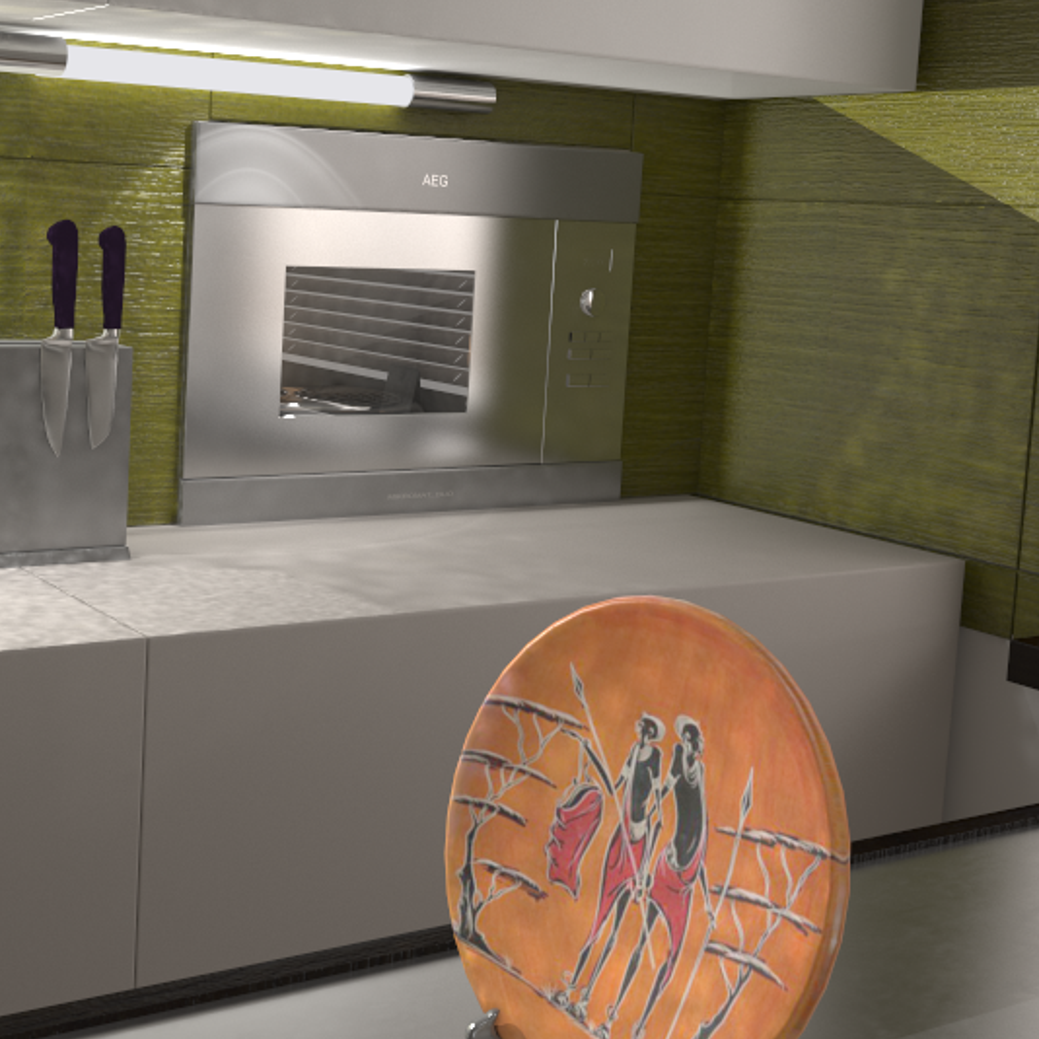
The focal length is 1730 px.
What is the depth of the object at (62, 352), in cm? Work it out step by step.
Edge pixels: (65, 219), (51, 451)
Physical size: about 23.5 cm
Size in the image = sqrt((65 - 51)^2 + (451 - 219)^2) = 232 px
Depth = focal length * physical size / size in the image = 1730 * 23.5 / 232 = 175.2 cm
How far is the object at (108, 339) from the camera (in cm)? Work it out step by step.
Edge pixels: (112, 226), (95, 447)
Physical size: about 22.8 cm
Size in the image = sqrt((112 - 95)^2 + (447 - 226)^2) = 222 px
Depth = focal length * physical size / size in the image = 1730 * 22.8 / 222 = 177.7 cm
